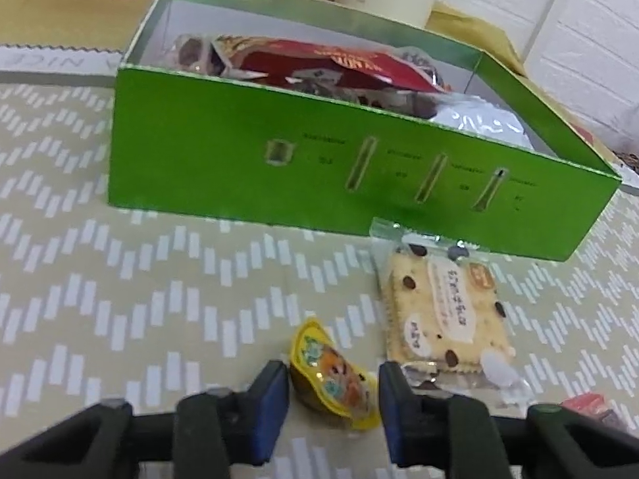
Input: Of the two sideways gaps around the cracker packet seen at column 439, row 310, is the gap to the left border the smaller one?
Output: No
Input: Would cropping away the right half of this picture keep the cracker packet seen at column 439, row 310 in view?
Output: No
